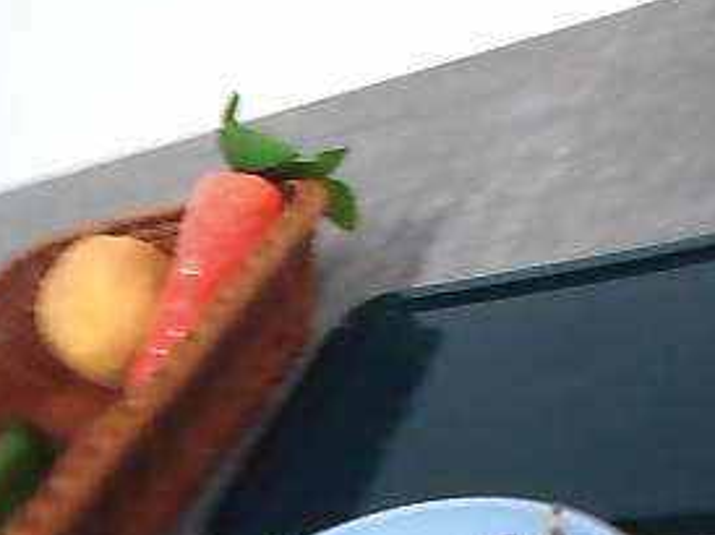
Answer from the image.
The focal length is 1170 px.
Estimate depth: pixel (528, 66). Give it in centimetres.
74.3 cm
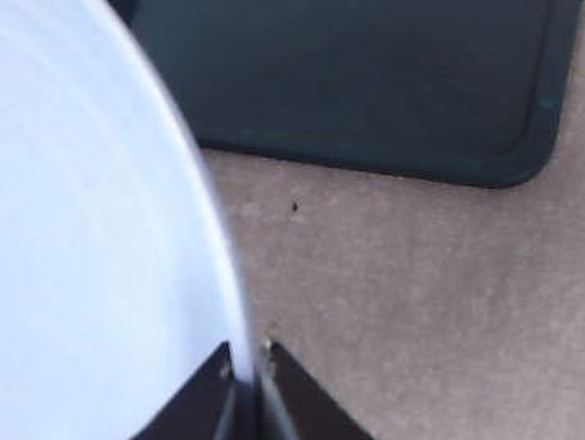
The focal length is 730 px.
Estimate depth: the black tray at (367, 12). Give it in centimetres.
36.6 cm
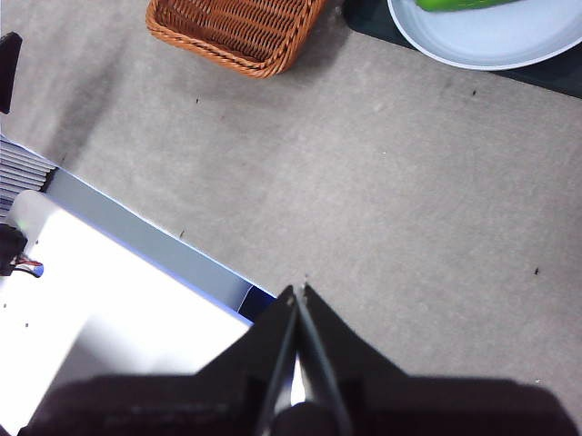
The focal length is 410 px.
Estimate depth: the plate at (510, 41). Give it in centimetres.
36.6 cm
